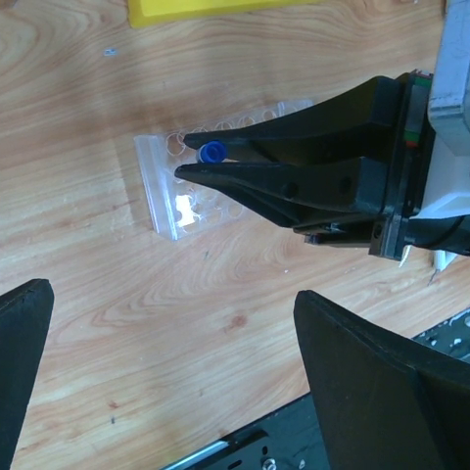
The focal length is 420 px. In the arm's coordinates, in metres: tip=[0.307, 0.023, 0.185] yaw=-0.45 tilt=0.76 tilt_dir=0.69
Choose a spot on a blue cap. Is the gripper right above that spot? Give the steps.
Blue cap: pixel (212, 152)
Where the gripper would land: (85, 219)
Gap right in the image ≈ 0.058 m
Gap up in the image ≈ 0.049 m
Image right, in the arm's axes = (cos(yaw), sin(yaw)) = (cos(-0.45), sin(-0.45)) = (0.900, -0.435)
Image up, in the arm's axes = (-sin(yaw), cos(yaw)) = (0.435, 0.900)
Move = gap right · image right + gap up · image up = 0.058 · (0.900, -0.435) + 0.049 · (0.435, 0.900) = (0.074, 0.019) m
New position = tip + move = (0.307, 0.023) + (0.074, 0.019) = (0.381, 0.042) m
Length of the move = √(0.074² + 0.019²) = 0.076 m
Lined up (within 0.02 m)? 0.076 ≥ 0.02, so no
